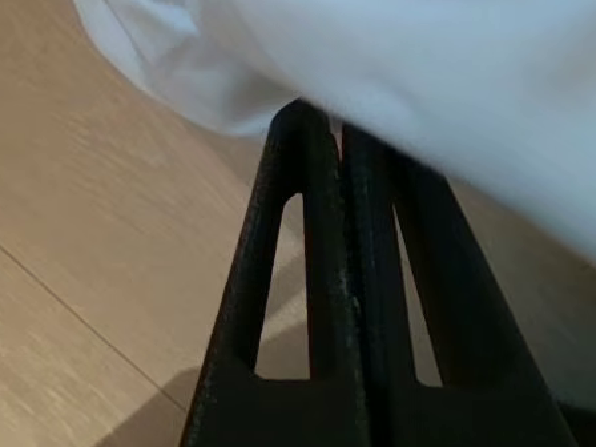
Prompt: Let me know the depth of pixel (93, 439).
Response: ~738 mm.

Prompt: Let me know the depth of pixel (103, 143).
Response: ~647 mm.

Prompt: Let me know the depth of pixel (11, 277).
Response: ~702 mm.

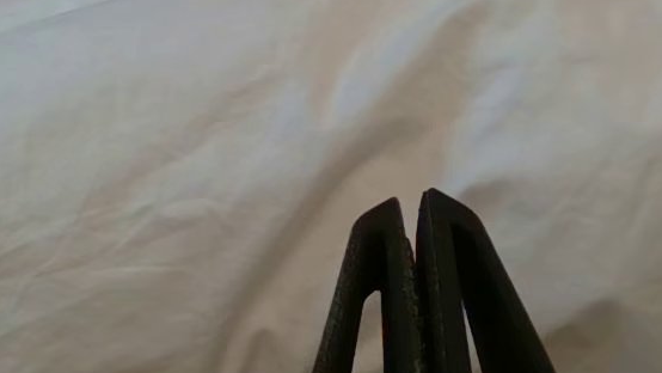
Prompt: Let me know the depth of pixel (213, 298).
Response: ~382 mm.

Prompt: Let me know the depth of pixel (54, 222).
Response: ~382 mm.

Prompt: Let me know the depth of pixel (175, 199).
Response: ~380 mm.

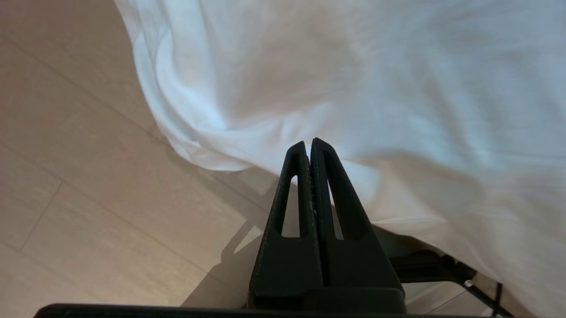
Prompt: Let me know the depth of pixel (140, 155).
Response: ~680 mm.

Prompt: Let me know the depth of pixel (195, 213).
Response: ~694 mm.

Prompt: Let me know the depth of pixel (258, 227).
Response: ~693 mm.

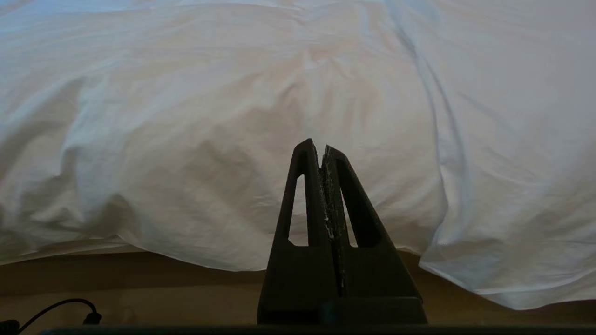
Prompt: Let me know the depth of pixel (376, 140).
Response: ~387 mm.

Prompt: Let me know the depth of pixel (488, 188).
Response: ~352 mm.

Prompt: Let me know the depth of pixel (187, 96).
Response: ~377 mm.

